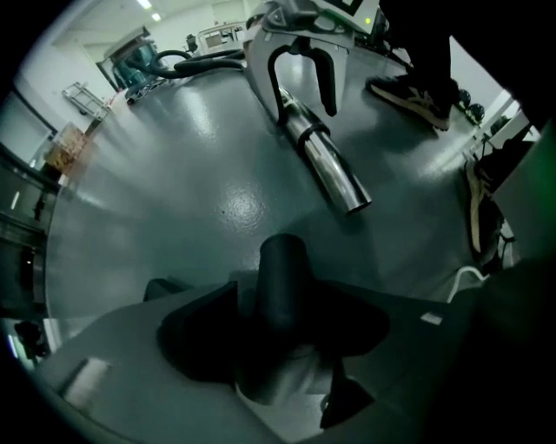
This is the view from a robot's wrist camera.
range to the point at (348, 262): 12.1 cm
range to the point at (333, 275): 11.9 cm
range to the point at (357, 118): 17.1 cm
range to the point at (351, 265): 12.0 cm
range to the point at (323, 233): 12.9 cm
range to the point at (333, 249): 12.5 cm
